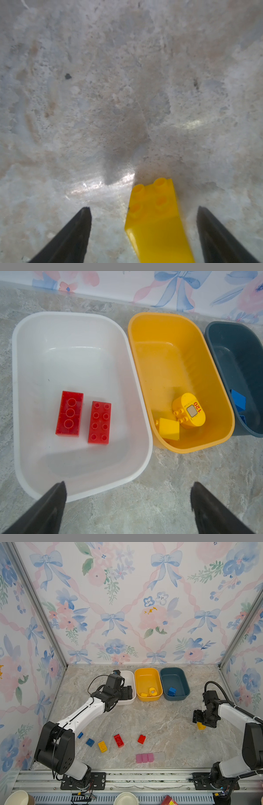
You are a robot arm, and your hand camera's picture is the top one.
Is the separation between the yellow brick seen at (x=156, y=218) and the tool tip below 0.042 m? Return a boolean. true
